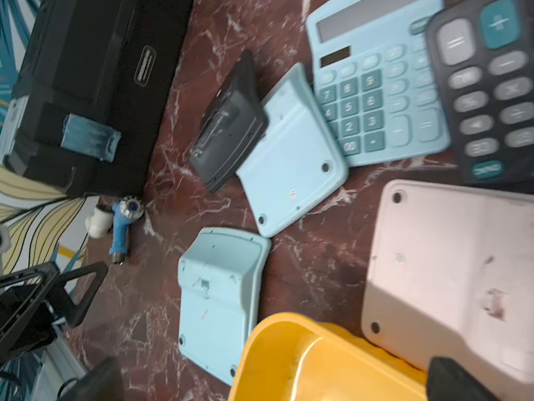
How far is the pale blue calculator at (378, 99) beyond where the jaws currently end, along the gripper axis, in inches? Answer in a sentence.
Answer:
In the gripper's forward direction, the gap from the tips to the pale blue calculator at (378, 99) measures 8.6 inches.
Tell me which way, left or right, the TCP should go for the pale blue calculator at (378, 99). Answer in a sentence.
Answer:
For alignment with the pale blue calculator at (378, 99), the direction of travel is right.
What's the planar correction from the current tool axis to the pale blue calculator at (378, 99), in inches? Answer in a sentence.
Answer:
The in-plane displacement from the gripper axis to the pale blue calculator at (378, 99) amounts to 3.5 inches right and 1.2 inches up.
